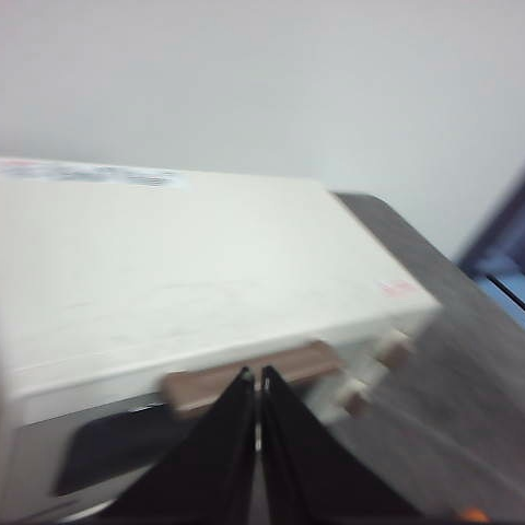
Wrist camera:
the oven near 164,284 side-to-side offset relative to the gripper: 6.3cm left
jaw tips to the oven near 164,284 forward along the gripper's pointing direction: 19.4cm
